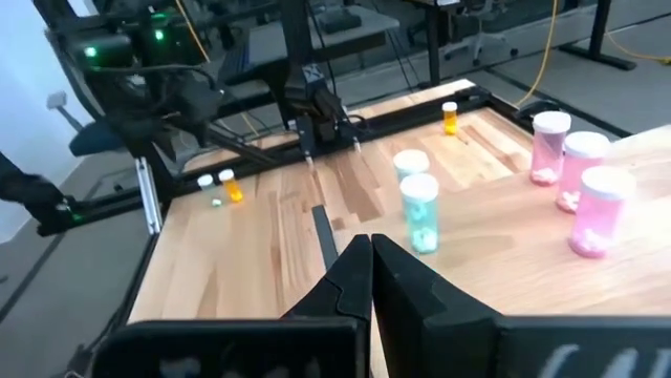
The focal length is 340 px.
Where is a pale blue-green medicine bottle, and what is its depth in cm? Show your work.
Position in the image: (420, 190)
Endpoints: (404, 213), (437, 213)
Span in pixels = 437 - 404 = 33 px
Physical span ≈ 2.4 cm
Depth = focal length · physical span / span in pixels = 340 · 2.4 / 33 = 24.7 cm
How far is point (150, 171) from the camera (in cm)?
67.5
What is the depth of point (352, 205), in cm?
58.0
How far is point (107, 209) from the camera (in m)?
0.722
